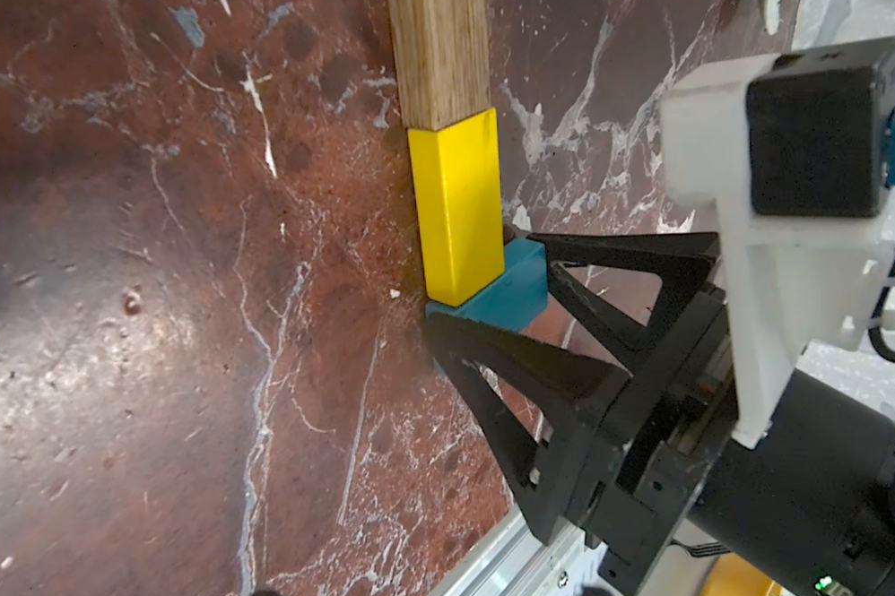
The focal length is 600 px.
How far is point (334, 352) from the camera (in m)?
0.20
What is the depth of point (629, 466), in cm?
17.4
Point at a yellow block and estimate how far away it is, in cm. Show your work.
Pixel: (456, 157)
Opposite edges: (452, 126), (470, 297)
Apparent size = √((470 - 452)² + (297 - 126)²) = 172 px
True size ≈ 5.8 cm
Depth = focal length × true size / apparent size = 600 × 5.8 / 172 = 20.2 cm
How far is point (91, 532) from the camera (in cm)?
15.0
